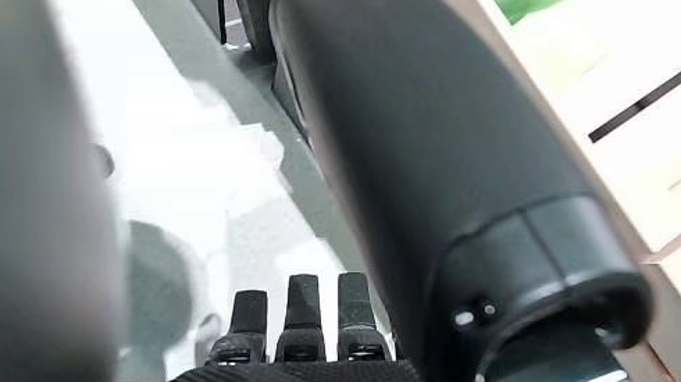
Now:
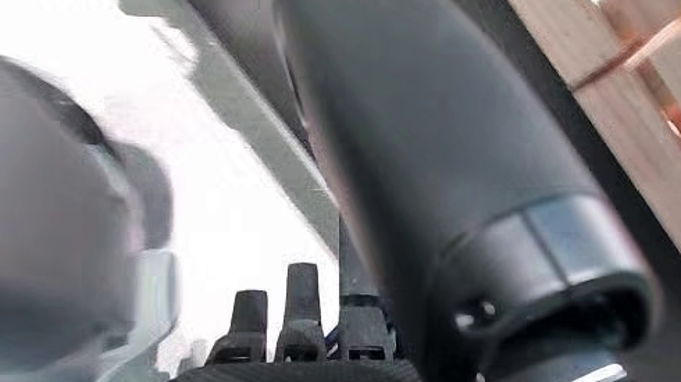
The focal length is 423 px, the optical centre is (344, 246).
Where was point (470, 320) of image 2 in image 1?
on the gripper
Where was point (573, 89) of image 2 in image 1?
hidden
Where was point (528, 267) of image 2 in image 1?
moved
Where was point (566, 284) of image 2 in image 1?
on the gripper
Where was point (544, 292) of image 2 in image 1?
on the gripper
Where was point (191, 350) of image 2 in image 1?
out of view
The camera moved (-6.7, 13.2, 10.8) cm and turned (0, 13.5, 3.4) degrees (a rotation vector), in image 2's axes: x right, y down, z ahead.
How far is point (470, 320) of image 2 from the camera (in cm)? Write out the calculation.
In image 1: it moves with the camera, so can't triangulate
Depth by eye ≈ 4.9 cm
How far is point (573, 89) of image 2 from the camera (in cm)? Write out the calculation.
In image 1: hidden, so can't triangulate
Depth by eye ≈ 30.9 cm
